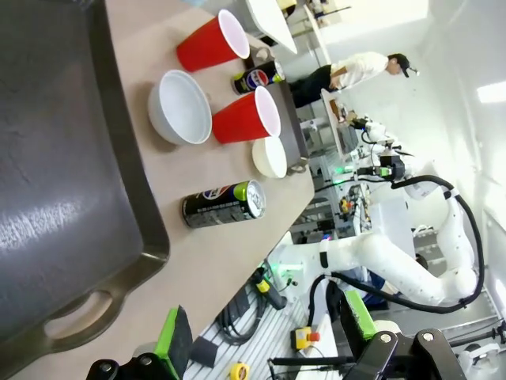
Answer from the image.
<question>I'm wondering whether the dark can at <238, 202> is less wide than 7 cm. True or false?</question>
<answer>True</answer>
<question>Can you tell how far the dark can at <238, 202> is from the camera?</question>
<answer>37.5 cm</answer>
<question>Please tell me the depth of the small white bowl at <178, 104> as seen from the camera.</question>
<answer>43.3 cm</answer>
